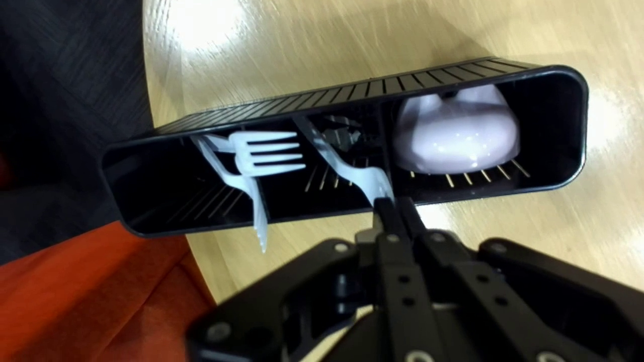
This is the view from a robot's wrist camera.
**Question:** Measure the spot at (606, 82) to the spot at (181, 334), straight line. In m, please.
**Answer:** 0.617

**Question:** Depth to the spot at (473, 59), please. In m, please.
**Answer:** 0.271

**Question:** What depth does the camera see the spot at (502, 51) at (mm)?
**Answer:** 270

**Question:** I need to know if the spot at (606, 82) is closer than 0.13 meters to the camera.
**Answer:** no

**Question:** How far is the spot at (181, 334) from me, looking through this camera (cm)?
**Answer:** 58.2

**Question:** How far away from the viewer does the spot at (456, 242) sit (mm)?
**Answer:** 127

